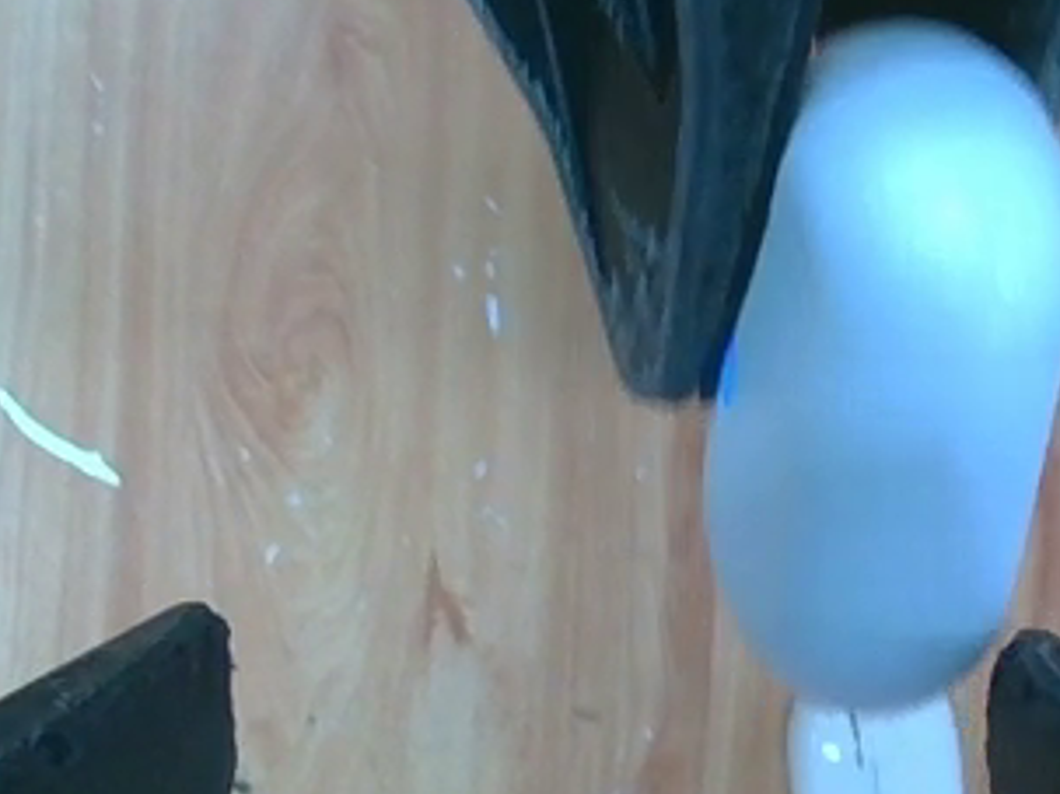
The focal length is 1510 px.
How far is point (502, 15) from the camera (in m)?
0.142
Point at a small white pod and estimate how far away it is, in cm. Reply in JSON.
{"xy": [904, 327], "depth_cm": 12.5}
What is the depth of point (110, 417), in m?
0.354
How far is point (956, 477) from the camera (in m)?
0.131
